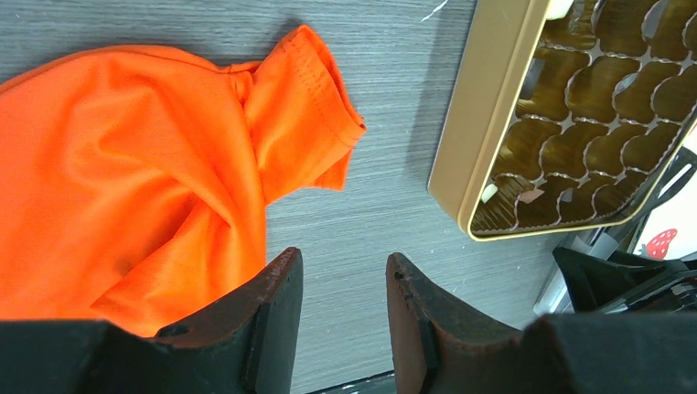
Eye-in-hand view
The crumpled orange cloth near (144, 168) lies at a distance from the tin near (487, 122) of about 20.1cm.
The point at (278, 89) lies at a distance from the point at (206, 100) of about 3.8cm.
The point at (52, 164) lies at a distance from the point at (353, 97) of about 17.1cm.
The point at (225, 100) lies at a distance from the point at (55, 84) of about 7.5cm.
From the lens, the tin near (487, 122) is about 24.6cm away.
The point at (52, 164) lies at roughly 20.3cm from the camera.
In this image, the depth of the crumpled orange cloth near (144, 168) is roughly 21.2cm.
For the point at (225, 100) versus the point at (353, 97), closer to the camera is the point at (225, 100).
